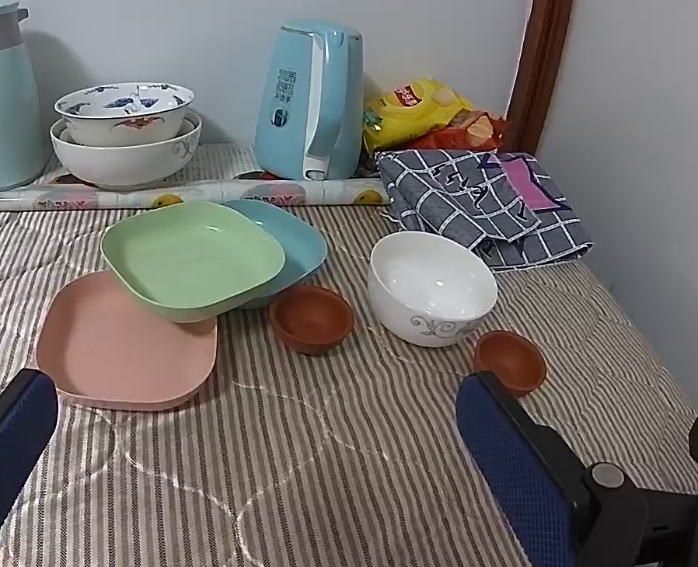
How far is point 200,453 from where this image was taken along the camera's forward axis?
1.002 feet

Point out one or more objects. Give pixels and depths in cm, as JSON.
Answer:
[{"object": "table", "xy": [266, 513], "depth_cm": 28.4}]

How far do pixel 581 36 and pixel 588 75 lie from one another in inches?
2.80

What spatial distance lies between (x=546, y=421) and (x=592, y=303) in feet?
0.740

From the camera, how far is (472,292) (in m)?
0.444

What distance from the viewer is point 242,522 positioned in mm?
275

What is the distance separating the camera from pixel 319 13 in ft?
2.022

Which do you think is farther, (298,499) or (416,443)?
(416,443)

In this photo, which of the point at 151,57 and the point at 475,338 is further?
the point at 151,57

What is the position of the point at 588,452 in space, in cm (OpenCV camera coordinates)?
(21.9, 15.2, 37.1)

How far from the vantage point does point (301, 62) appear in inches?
20.85

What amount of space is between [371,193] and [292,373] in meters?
0.291

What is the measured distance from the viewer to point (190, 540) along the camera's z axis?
10.09 inches

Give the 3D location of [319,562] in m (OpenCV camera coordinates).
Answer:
(-0.010, 0.176, 0.265)

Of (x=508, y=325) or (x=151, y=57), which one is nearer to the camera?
(x=508, y=325)

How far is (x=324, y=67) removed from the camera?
0.487 metres

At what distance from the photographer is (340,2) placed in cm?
61.6

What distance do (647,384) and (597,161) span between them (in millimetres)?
398
